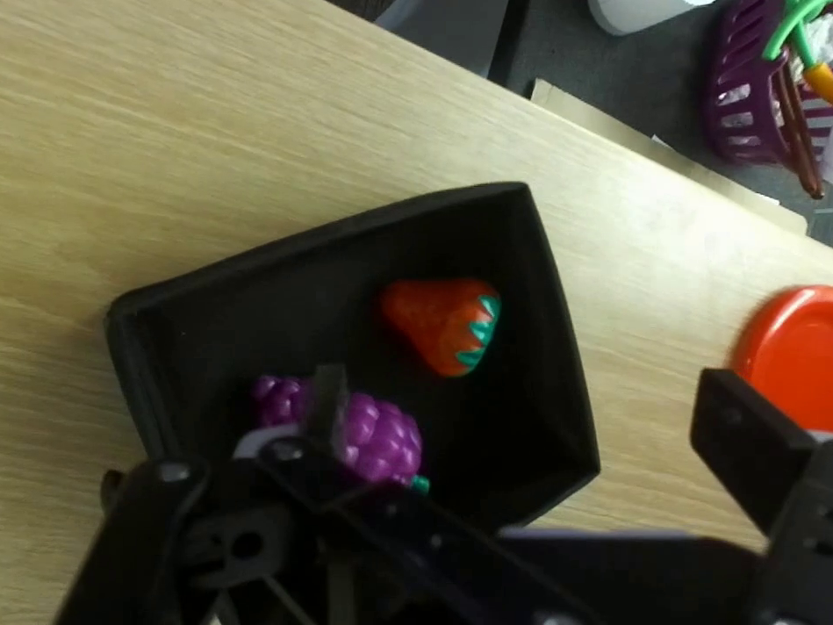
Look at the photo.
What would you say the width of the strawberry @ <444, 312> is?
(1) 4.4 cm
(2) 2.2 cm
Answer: (1) 4.4 cm
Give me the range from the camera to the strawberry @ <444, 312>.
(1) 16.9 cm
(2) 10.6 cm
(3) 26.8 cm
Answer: (3) 26.8 cm
